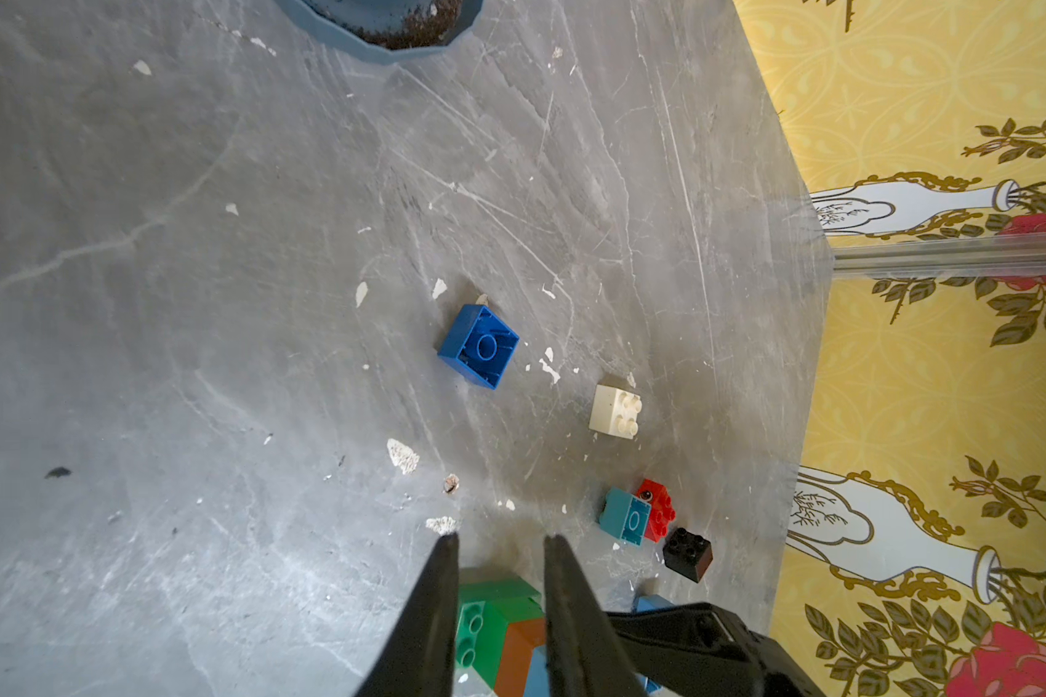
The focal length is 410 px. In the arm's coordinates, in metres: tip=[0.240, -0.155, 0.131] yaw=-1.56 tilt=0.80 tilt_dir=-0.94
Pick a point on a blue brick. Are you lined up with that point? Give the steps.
Blue brick: at (478, 348)
Spot straight below the gripper: (323, 435)
Gap right in the image: about 0.077 m
Gap up in the image: about 0.033 m
Image right, in the arm's axes = (cos(yaw), sin(yaw)) = (cos(-1.56), sin(-1.56)) = (0.011, -1.000)
Image up, in the arm's axes = (-sin(yaw), cos(yaw)) = (1.000, 0.011)
Move = gap right * image right + gap up * image up = 0.077 * (0.011, -1.000) + 0.033 * (1.000, 0.011) = (0.034, -0.077) m
Goal = tip + move = (0.240, -0.155) + (0.034, -0.077) = (0.274, -0.232) m
Length of the move = sqrt(0.034^2 + (-0.077)^2) = 0.084 m
Lined up (within 0.02 m)? 0.084 >= 0.02, so no
